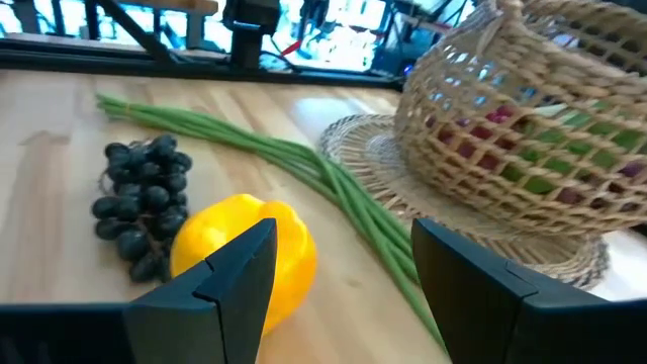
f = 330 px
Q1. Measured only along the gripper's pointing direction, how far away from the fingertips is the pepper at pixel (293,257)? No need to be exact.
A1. The approach depth from the fingertips to the pepper at pixel (293,257) is about 6 cm.

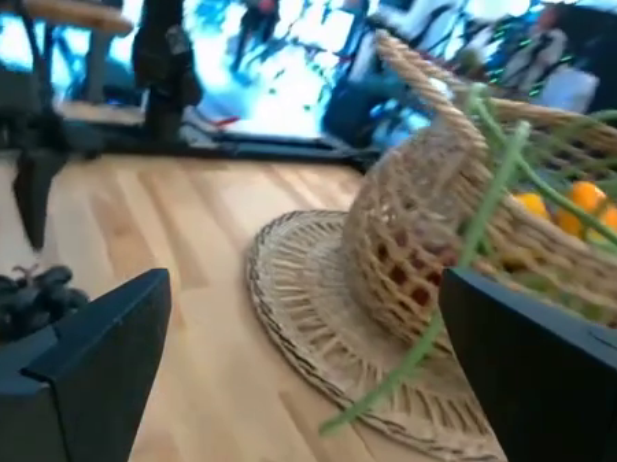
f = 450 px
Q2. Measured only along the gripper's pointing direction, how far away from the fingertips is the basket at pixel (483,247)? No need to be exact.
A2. The approach depth from the fingertips to the basket at pixel (483,247) is about 20 cm.

